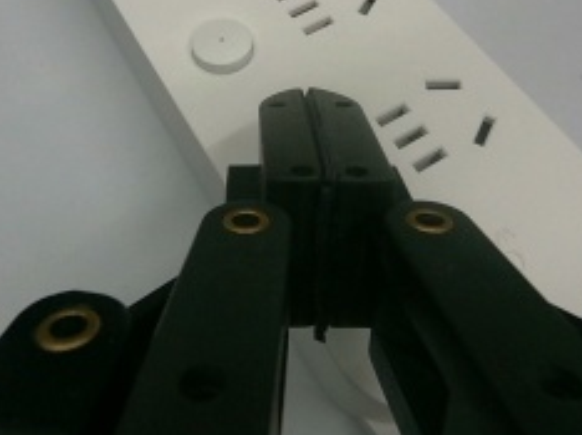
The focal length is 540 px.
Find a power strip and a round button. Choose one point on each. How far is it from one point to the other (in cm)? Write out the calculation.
Power strip: pixel (259, 3), depth: about 13.7 cm
Round button: pixel (222, 38), depth: about 13.0 cm
Difference in the image plane: about 1.4 cm
Depth difference = 13.7 - 13.0 = 0.7 cm
Distance = sqrt(difference in the image plane^2 + depth difference^2) = sqrt(1.4^2 + 0.7^2) = 1.6 cm
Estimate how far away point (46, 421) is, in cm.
5.0
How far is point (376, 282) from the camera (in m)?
0.082
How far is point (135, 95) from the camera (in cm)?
16.1
